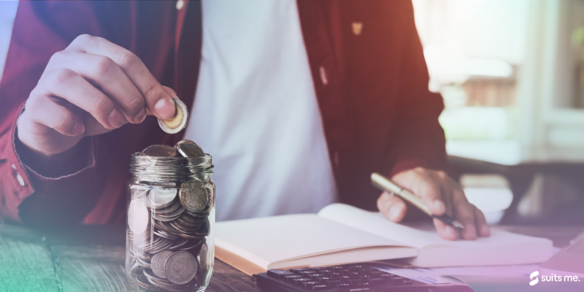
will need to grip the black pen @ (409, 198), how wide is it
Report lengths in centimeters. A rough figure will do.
Roughly 1 cm.
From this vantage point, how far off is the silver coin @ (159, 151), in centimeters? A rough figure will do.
About 40 cm.
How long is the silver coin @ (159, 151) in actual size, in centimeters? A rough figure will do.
That's around 3 cm.
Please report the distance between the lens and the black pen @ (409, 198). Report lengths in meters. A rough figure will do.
Maybe 0.60 m.
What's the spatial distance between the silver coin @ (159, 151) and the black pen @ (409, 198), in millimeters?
Looks like 305 mm.
